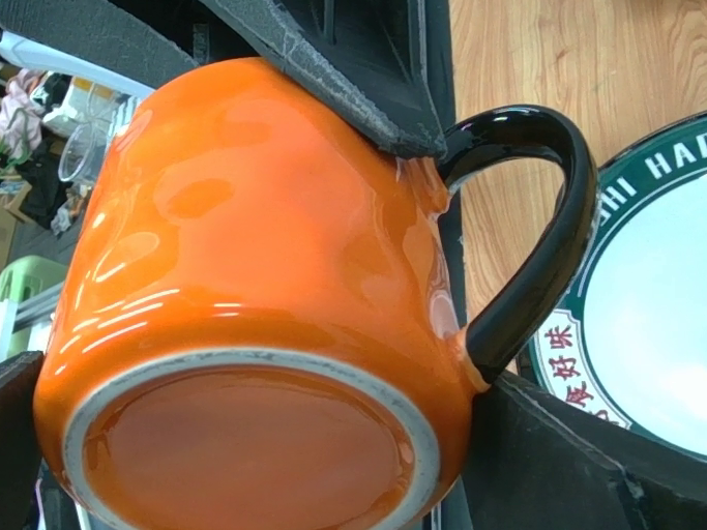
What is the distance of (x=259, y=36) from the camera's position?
14.9cm

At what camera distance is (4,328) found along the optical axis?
1.035 metres

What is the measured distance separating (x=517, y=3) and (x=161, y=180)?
50.3 cm

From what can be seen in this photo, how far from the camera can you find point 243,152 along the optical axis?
4.90 inches

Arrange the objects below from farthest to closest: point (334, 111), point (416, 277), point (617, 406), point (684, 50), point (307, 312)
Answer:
point (684, 50)
point (617, 406)
point (334, 111)
point (416, 277)
point (307, 312)

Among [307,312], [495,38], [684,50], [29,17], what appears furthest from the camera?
[495,38]

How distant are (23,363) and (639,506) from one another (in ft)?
0.351

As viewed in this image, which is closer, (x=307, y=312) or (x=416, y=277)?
(x=307, y=312)

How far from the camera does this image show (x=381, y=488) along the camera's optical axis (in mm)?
120

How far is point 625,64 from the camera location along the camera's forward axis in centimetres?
47.8

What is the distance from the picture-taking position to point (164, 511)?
11.9 centimetres

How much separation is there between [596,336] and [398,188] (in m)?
0.294

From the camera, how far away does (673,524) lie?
0.072 meters

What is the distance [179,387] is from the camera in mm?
103

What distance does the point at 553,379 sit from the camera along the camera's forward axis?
15.43 inches

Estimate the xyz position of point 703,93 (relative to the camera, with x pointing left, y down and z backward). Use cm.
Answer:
(-20.5, -10.2, -43.7)

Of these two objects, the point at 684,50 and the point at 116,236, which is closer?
the point at 116,236

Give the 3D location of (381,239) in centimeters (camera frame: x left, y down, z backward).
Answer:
(-0.4, -0.4, -12.0)

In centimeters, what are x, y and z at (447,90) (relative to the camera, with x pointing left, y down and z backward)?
(-7.6, -14.6, -58.5)

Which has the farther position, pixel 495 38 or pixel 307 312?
pixel 495 38

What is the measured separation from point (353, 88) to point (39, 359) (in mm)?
87

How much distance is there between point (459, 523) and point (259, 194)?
390 mm

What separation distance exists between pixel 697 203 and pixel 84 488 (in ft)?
1.196
